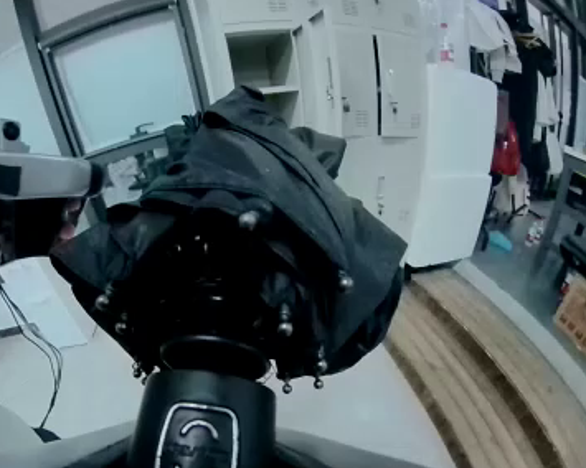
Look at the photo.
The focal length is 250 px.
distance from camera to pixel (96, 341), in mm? 1179 mm
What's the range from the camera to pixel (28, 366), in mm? 891 mm
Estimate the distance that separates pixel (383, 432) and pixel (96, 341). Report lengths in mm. 1715 mm
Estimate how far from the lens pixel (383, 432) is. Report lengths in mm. 778 mm
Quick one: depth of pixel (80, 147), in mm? 1238 mm
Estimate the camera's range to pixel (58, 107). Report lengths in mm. 1117 mm
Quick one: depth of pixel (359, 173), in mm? 1157 mm
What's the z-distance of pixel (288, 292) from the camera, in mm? 89 mm
